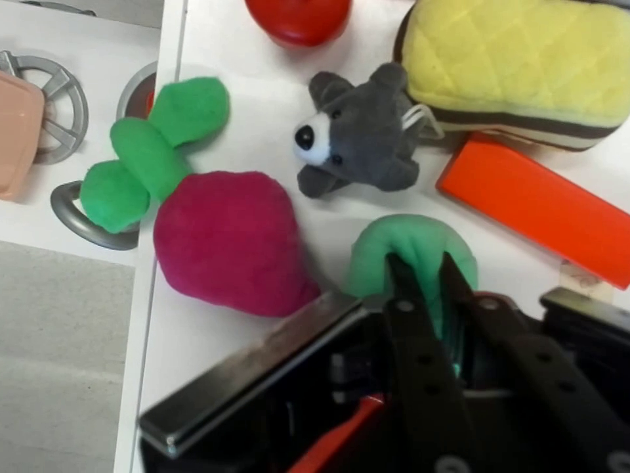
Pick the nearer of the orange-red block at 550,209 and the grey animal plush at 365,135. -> The grey animal plush is closer.
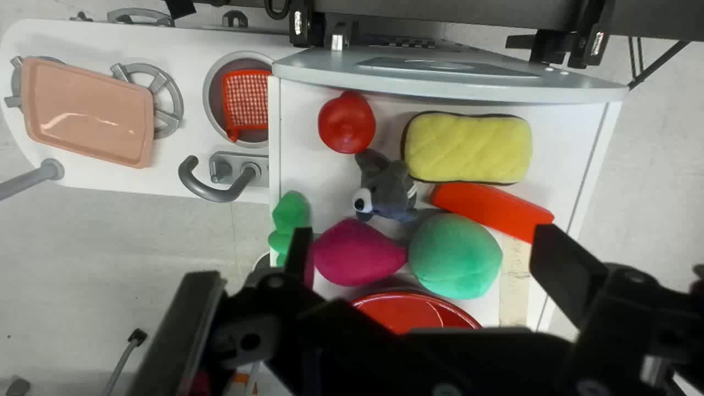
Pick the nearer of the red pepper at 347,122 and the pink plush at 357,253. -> The red pepper is closer.
